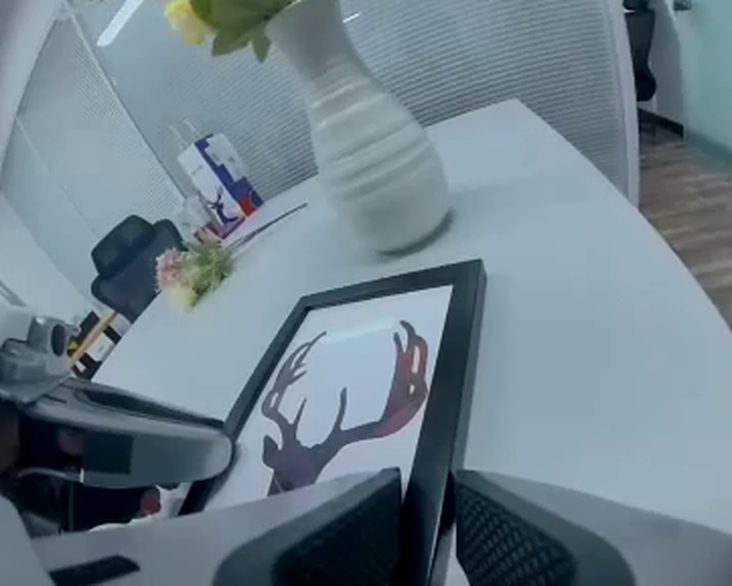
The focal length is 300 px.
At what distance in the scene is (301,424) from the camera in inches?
5.92

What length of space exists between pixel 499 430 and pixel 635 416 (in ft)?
0.18

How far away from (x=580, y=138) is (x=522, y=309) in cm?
145.4

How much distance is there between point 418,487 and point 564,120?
1.52 meters

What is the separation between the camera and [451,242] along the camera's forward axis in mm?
242

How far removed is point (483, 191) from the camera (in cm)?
29.1

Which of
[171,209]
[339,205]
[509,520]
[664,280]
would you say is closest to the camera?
[509,520]

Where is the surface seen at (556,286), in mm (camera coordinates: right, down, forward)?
(106, -5, 150)

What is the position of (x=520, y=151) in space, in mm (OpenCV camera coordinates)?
(187, -186, 342)

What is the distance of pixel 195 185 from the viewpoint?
3.265 ft

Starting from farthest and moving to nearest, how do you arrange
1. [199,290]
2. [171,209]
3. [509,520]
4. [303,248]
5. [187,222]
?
1. [171,209]
2. [187,222]
3. [199,290]
4. [303,248]
5. [509,520]

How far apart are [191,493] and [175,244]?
178.6 centimetres

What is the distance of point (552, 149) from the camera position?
30.5 cm

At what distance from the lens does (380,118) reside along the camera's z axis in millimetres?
209

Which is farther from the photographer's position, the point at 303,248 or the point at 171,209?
the point at 171,209

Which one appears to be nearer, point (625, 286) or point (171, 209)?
point (625, 286)

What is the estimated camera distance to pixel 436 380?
0.432 ft

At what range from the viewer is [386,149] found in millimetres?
213

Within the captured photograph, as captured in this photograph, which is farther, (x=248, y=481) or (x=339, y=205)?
(x=339, y=205)

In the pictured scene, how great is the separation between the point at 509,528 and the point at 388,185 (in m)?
0.22

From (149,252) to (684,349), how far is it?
6.495 feet

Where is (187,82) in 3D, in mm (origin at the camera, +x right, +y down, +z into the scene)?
(-947, -1083, 1375)

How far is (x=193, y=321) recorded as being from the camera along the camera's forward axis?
0.45 metres
